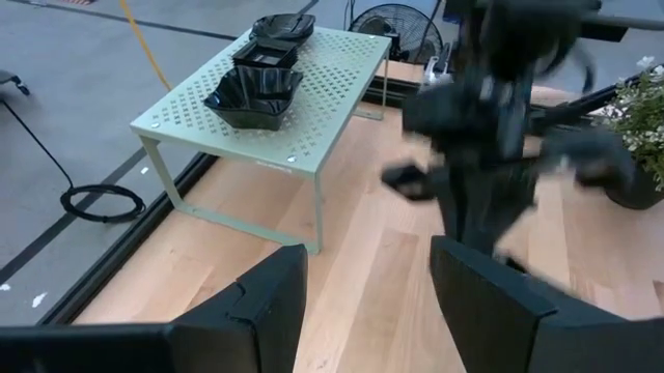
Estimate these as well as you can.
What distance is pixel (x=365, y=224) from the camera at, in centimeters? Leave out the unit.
47.1

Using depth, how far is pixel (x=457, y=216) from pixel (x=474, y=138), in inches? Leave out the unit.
2.4

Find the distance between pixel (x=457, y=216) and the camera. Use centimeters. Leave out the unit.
25.9

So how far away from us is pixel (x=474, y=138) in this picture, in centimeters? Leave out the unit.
25.3

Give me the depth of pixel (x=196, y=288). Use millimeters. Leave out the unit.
408

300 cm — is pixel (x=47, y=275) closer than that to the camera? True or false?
true

